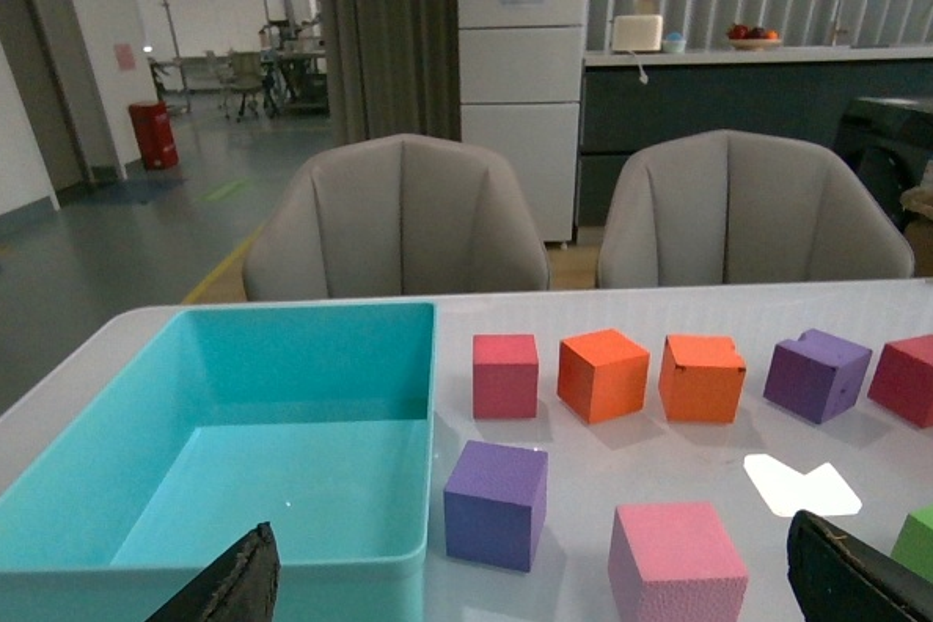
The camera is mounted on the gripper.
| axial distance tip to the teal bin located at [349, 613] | 14.1 centimeters |
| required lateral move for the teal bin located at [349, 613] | left |
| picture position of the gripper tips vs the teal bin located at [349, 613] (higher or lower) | higher |
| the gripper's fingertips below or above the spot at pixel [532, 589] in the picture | above |
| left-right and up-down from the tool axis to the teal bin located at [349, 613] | left 6.4 centimeters, then down 19.0 centimeters |
